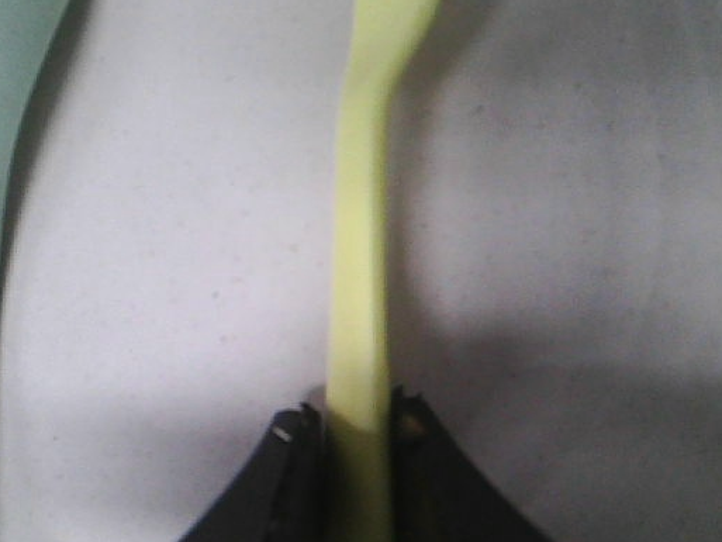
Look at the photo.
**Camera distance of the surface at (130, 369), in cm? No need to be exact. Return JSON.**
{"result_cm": 13}

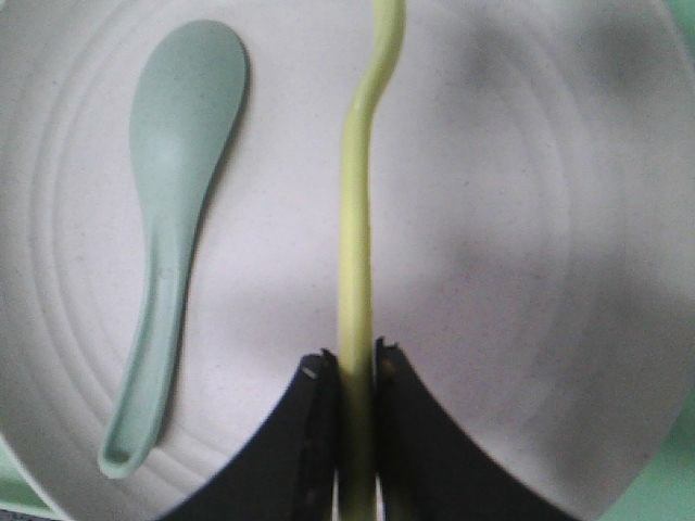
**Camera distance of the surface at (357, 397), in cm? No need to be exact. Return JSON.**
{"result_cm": 10}

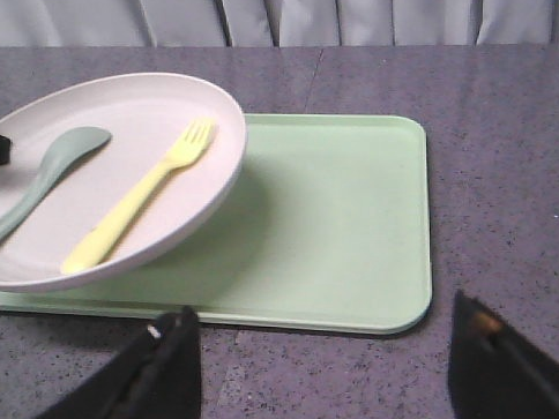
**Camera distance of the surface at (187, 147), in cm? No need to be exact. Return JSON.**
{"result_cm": 45}

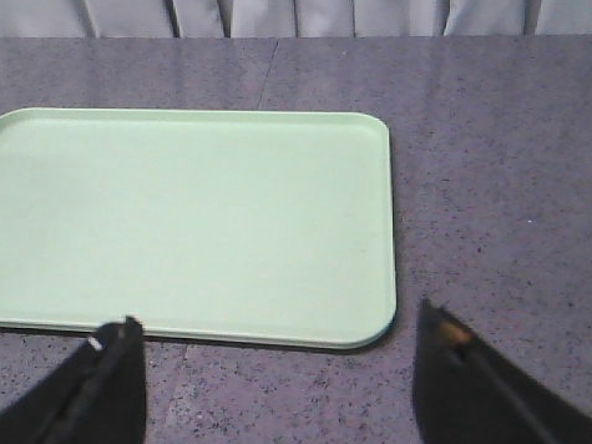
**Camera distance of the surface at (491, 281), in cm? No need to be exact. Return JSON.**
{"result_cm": 41}

